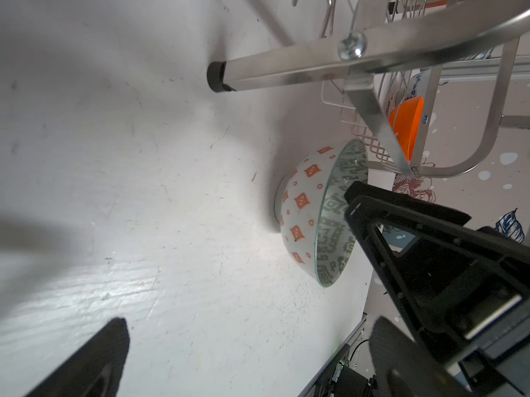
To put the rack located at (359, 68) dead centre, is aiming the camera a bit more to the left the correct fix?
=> No.
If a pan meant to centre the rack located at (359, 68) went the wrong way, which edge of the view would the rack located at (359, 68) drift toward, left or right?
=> Right.
